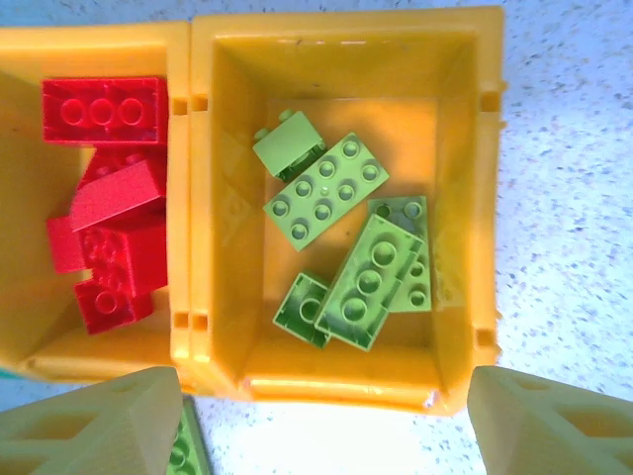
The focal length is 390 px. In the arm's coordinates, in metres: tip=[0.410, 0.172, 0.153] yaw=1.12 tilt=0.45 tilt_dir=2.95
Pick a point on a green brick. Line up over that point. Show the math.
Green brick: at (339, 180)
Where the gripper would land: (348, 305)
Offset right in the picture: about -0.005 m
Offset up in the picture: about 0.064 m
Picture right, in the arm's axes = (cos(yaw), sin(yaw)) = (cos(1.12), sin(1.12)) = (0.436, 0.900)
Picture up, in the arm's axes = (-sin(yaw), cos(yaw)) = (-0.900, 0.436)
Move = offset right * picture right + offset up * picture up = -0.005 * (0.436, 0.900) + 0.064 * (-0.900, 0.436) = (-0.060, 0.023) m
Goal = tip + move = (0.410, 0.172) + (-0.060, 0.023) = (0.350, 0.195) m
Distance to move = sqrt((-0.060)^2 + 0.023^2) = 0.064 m
Lined up already (within 0.02 m)? 0.064 >= 0.02, so no
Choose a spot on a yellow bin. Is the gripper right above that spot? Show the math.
Yellow bin: at (409, 79)
Where the gripper would land: (348, 305)
Offset right in the picture: about 0.032 m
Offset up in the picture: about 0.111 m
Picture right, in the arm's axes = (cos(yaw), sin(yaw)) = (cos(1.12), sin(1.12)) = (0.436, 0.900)
Picture up, in the arm's axes = (-sin(yaw), cos(yaw)) = (-0.900, 0.436)
Move = offset right * picture right + offset up * picture up = 0.032 * (0.436, 0.900) + 0.111 * (-0.900, 0.436) = (-0.086, 0.077) m
Goal = tip + move = (0.410, 0.172) + (-0.086, 0.077) = (0.324, 0.249) m
Distance to move = sqrt((-0.086)^2 + 0.077^2) = 0.115 m
Lined up (within 0.02 m)? 0.115 >= 0.02, so no
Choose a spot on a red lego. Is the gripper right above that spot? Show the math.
Red lego: at (95, 111)
Where the gripper would land: (348, 305)
Offset right in the picture: about -0.125 m
Offset up in the picture: about 0.100 m
Picture right, in the arm's axes = (cos(yaw), sin(yaw)) = (cos(1.12), sin(1.12)) = (0.436, 0.900)
Picture up, in the arm's axes = (-sin(yaw), cos(yaw)) = (-0.900, 0.436)
Move = offset right * picture right + offset up * picture up = -0.125 * (0.436, 0.900) + 0.100 * (-0.900, 0.436) = (-0.145, -0.069) m
Goal = tip + move = (0.410, 0.172) + (-0.145, -0.069) = (0.265, 0.103) m
Distance to move = sqrt((-0.145)^2 + (-0.069)^2) = 0.161 m
Lined up (within 0.02 m)? 0.161 >= 0.02, so no
